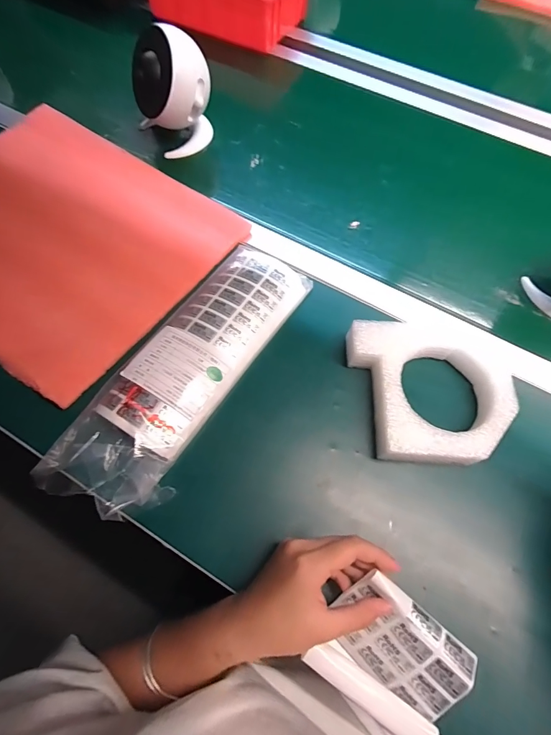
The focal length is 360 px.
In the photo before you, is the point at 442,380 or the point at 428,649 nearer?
the point at 428,649

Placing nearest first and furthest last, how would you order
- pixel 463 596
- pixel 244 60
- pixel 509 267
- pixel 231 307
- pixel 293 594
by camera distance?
pixel 293 594 < pixel 463 596 < pixel 231 307 < pixel 509 267 < pixel 244 60

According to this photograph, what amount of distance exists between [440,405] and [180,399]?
12.03 inches

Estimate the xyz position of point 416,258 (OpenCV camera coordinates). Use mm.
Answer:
(196, -151, 500)

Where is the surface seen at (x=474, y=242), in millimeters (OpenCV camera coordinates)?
(289, -182, 522)

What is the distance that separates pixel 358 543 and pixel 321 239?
1.250 ft

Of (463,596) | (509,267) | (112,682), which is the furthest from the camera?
(509,267)

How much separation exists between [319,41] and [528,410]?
2.771 feet

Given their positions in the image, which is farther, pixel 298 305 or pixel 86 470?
pixel 298 305

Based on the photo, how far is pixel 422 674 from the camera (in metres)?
0.276

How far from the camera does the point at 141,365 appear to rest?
378 mm

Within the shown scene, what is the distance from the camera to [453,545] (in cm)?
35.0

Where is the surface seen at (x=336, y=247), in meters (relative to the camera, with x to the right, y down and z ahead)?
(0.085, -0.165, 0.496)

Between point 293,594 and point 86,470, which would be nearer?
point 293,594

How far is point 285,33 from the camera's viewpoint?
0.740 meters

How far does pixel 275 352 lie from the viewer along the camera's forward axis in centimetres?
42.6

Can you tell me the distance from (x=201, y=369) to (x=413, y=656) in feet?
0.999

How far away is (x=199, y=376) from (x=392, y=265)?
30.7 centimetres

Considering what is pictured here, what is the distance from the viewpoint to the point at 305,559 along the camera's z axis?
0.271 m

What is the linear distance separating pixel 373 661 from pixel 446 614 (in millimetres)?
81

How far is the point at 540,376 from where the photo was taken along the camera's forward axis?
431 millimetres

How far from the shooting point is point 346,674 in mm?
280

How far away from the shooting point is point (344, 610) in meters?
0.274
